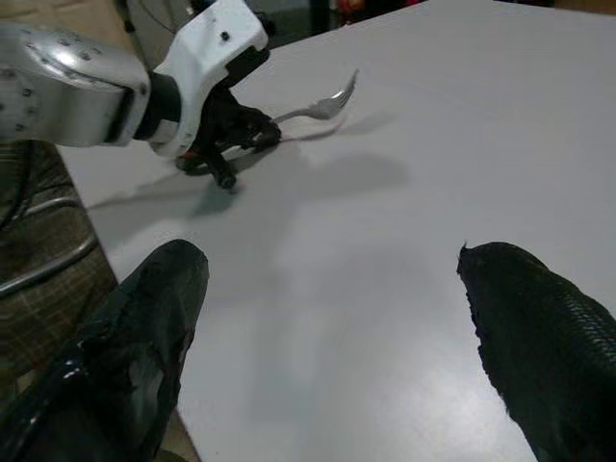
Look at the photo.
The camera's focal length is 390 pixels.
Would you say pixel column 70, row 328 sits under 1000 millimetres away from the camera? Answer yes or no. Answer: Yes
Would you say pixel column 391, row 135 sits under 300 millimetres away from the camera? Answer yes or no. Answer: No
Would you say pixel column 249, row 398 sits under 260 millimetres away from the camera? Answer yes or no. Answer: Yes
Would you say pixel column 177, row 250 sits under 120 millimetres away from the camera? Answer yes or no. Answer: Yes
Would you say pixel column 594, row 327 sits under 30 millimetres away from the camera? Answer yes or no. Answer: No
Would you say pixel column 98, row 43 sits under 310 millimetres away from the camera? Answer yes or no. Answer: Yes
